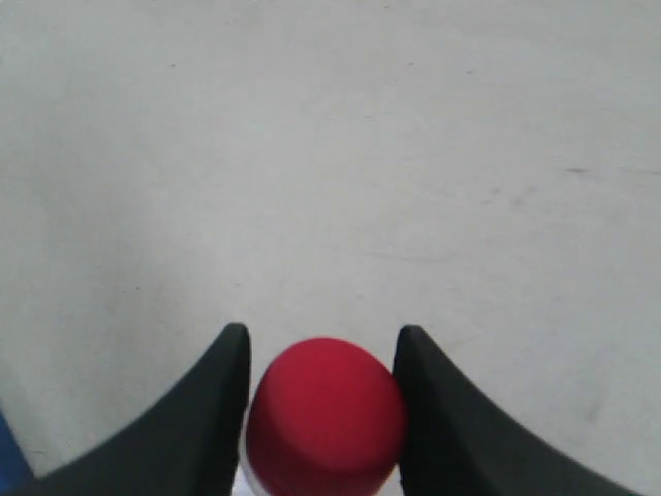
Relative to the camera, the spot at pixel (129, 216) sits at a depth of 41.6 centimeters.
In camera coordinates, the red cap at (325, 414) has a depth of 9.4 centimeters.
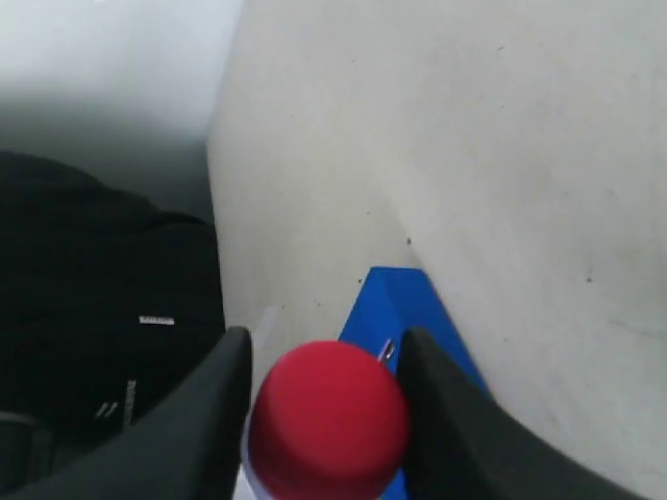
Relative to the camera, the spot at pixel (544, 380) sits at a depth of 14.2 centimeters.
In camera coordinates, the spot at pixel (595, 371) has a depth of 12.9 centimeters.
